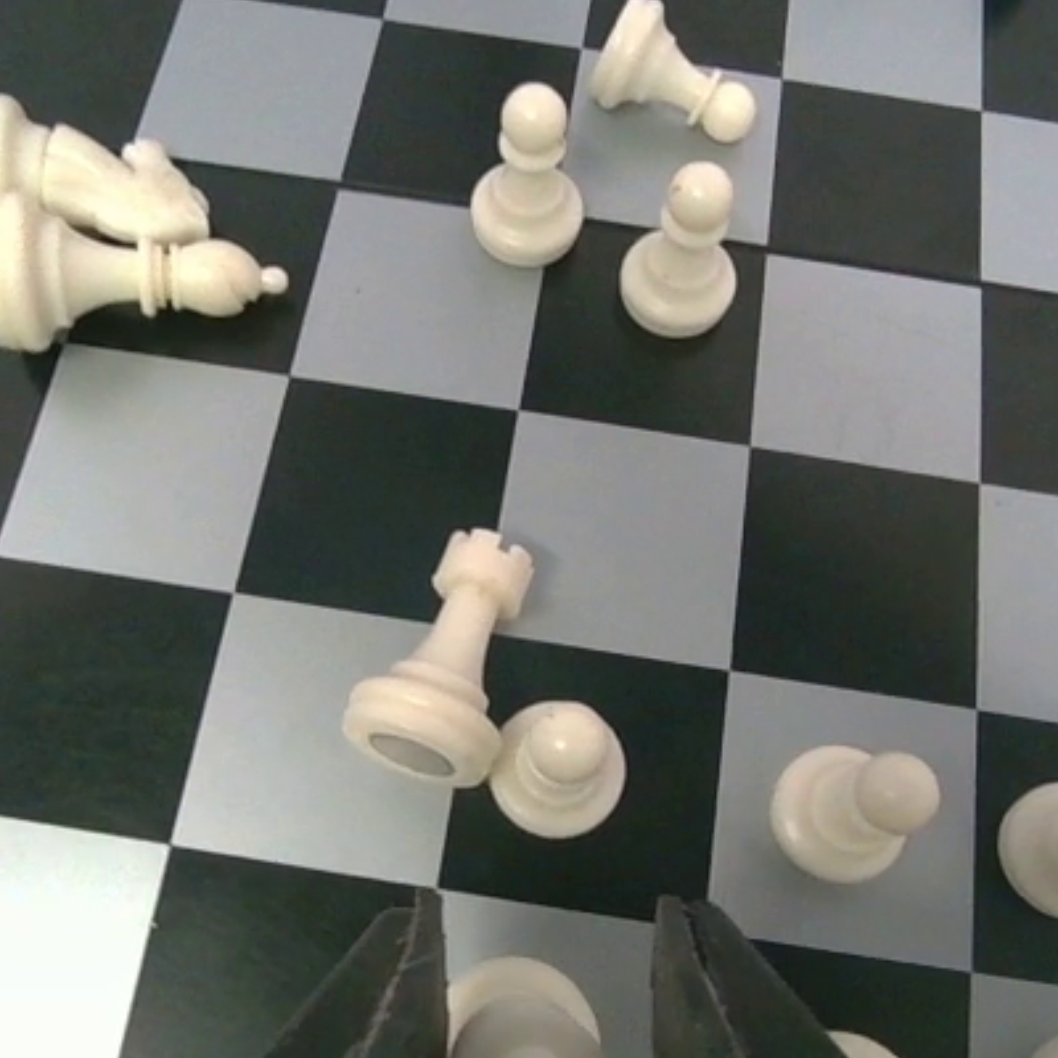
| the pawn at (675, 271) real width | 1.3 centimetres |
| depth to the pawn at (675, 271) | 13.7 centimetres |
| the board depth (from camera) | 13.9 centimetres |
